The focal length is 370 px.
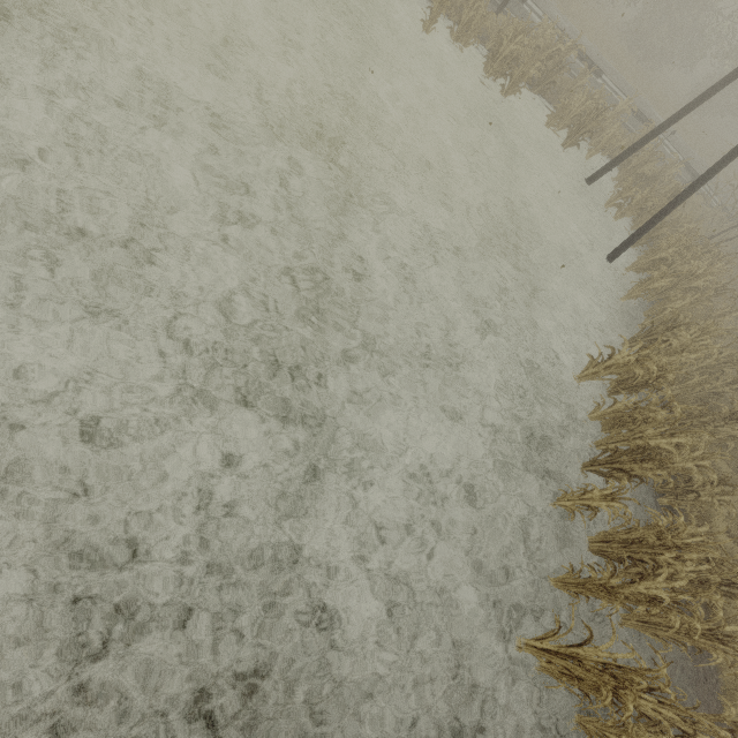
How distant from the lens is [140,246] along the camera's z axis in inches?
191

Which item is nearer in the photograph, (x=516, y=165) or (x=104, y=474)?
(x=104, y=474)

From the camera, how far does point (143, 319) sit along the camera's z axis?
4.52m

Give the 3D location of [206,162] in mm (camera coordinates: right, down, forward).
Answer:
(-2588, -3306, 5895)

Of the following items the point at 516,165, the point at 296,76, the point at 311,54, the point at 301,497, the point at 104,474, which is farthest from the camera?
the point at 516,165

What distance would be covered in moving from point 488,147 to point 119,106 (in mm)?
9731

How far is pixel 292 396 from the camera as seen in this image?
200 inches

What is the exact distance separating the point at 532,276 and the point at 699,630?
7.48 metres

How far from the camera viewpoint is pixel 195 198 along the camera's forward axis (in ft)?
18.1

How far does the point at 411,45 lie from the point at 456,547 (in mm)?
13707

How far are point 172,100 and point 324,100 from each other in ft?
11.1

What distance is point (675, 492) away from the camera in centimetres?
811

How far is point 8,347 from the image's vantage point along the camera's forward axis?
3.78 m

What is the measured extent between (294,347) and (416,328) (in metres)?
2.44

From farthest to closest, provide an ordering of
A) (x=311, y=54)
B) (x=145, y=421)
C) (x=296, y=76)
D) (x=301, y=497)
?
(x=311, y=54) → (x=296, y=76) → (x=301, y=497) → (x=145, y=421)

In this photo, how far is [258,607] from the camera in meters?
4.00

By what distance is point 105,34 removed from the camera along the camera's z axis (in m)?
5.86

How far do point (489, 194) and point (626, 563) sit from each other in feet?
29.5

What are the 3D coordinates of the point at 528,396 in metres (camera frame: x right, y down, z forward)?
(3.29, 0.56, 7.61)

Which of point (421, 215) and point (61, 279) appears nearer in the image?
point (61, 279)

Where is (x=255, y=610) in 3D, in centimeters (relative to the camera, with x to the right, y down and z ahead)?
(-122, 260, 397)

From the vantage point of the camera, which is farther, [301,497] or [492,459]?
[492,459]

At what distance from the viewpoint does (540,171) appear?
12.4 metres
